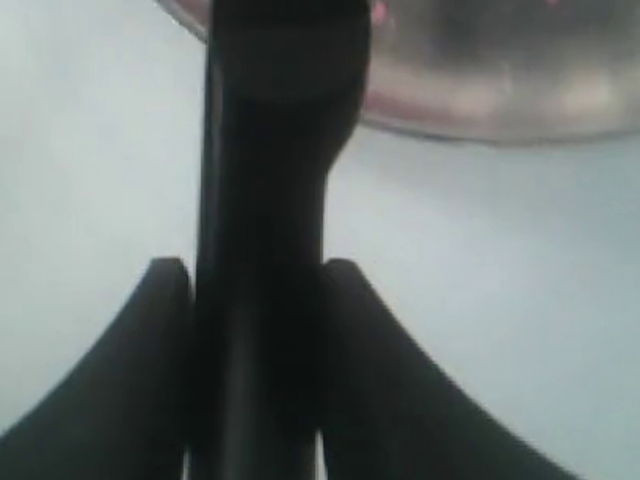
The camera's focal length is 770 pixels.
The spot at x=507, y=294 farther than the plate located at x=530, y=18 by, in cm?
It's 3.2cm farther away.

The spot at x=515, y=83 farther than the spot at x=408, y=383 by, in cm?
It's 11.6cm farther away.

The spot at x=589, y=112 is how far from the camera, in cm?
Roughly 19.8cm from the viewpoint.

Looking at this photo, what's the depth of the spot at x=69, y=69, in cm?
I'd say 23.7cm.

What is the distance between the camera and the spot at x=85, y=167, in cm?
Roughly 24.9cm from the viewpoint.

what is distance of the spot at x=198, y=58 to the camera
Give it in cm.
It's roughly 22.6cm from the lens.

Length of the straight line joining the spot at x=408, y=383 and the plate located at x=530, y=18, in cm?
Around 13.9cm.

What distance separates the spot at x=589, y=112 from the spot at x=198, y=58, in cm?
roughly 10.9cm

